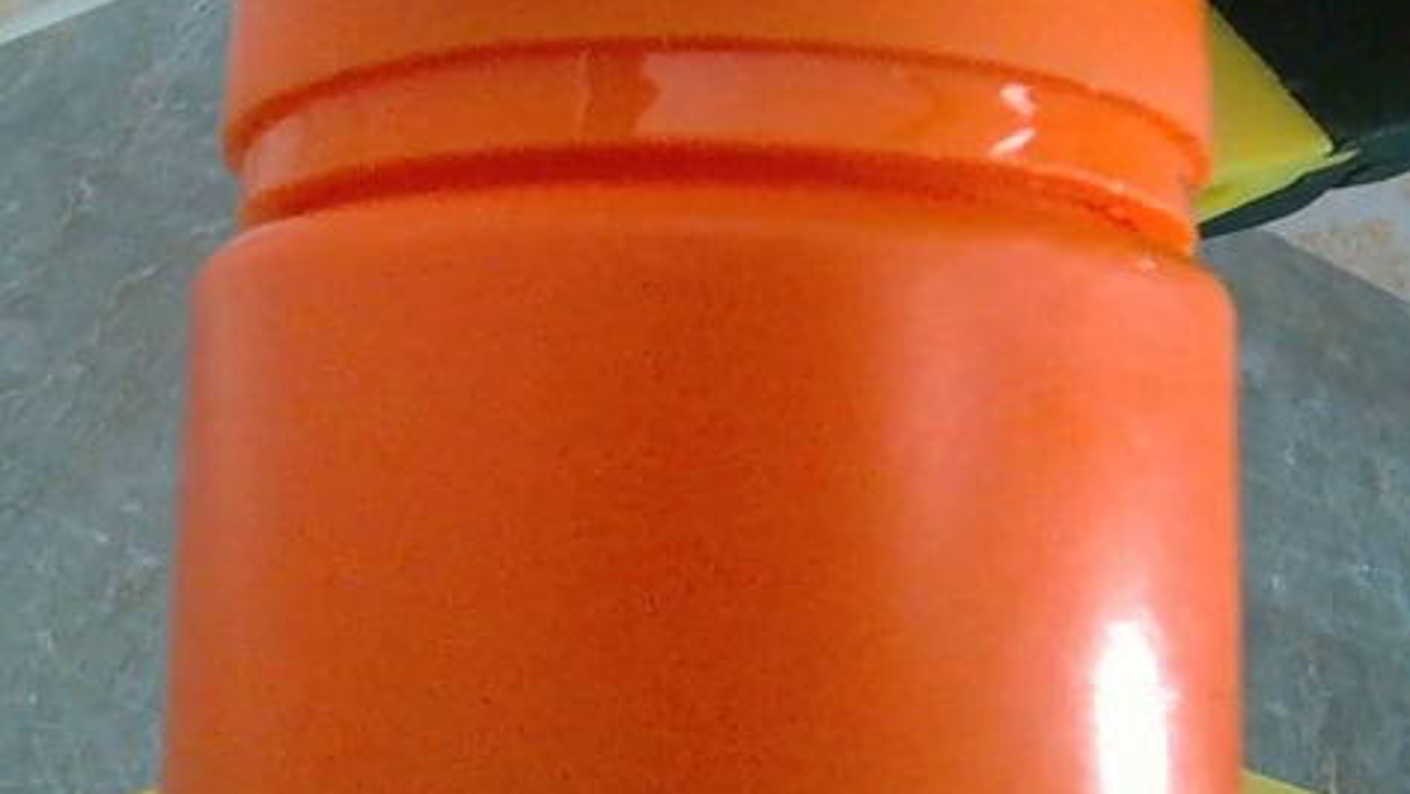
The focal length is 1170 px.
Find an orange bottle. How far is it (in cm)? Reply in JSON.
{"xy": [706, 617], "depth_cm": 4.7}
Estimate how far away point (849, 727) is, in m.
0.05
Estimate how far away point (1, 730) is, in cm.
27.7
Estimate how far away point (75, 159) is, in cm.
41.9
